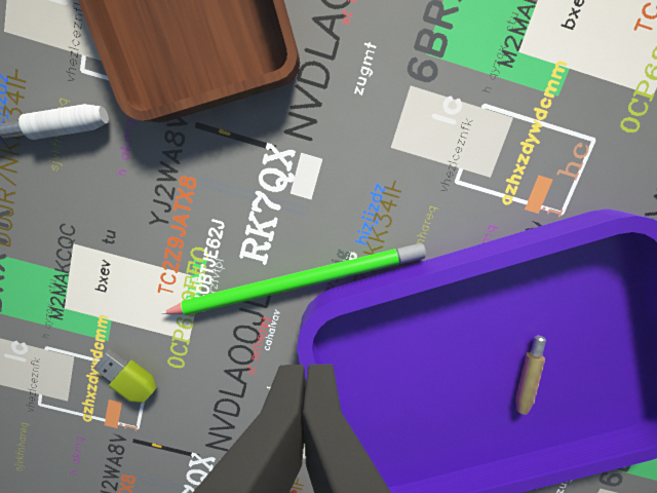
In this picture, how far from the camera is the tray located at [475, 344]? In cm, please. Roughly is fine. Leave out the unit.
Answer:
21
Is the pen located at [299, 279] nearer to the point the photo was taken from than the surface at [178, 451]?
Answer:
yes
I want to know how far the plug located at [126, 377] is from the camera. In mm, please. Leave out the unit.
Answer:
212
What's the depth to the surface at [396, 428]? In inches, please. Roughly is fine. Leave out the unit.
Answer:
9
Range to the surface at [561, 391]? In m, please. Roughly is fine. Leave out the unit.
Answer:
0.22
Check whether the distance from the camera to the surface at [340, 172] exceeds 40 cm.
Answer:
no
